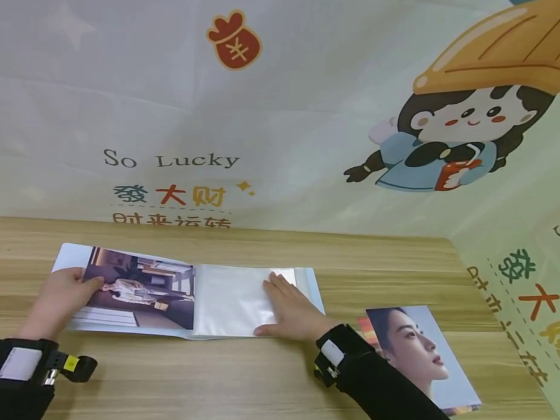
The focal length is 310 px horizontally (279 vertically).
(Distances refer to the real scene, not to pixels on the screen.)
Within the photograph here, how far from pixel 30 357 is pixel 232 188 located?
387 millimetres

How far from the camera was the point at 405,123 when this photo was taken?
1.531 ft

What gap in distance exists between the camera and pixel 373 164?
53.4 cm

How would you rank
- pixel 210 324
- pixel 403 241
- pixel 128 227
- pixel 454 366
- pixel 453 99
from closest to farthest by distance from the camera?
pixel 453 99
pixel 210 324
pixel 454 366
pixel 128 227
pixel 403 241

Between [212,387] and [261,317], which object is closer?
[212,387]

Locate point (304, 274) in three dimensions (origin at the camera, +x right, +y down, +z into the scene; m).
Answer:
(0.047, 0.143, 0.623)

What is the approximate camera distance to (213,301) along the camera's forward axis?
529mm

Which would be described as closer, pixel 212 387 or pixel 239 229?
pixel 212 387

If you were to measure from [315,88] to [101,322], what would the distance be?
18.43 inches

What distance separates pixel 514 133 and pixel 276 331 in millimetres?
513

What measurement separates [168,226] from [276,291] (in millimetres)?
288

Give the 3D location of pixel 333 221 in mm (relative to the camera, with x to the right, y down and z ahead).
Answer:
(114, 28, 691)

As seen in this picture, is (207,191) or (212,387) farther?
(207,191)

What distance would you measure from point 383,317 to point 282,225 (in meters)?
0.277

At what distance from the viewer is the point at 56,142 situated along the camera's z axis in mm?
437

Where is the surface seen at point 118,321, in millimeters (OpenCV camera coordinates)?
(-236, 182, 437)

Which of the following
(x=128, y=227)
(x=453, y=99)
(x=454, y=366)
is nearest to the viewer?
(x=453, y=99)

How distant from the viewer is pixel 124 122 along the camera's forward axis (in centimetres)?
41.5

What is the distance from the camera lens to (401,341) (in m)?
0.574

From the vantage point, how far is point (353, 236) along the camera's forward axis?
738 mm

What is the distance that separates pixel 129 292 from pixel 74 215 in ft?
0.873

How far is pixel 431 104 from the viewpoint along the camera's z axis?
1.463 ft

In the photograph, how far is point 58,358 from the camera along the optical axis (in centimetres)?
33.2
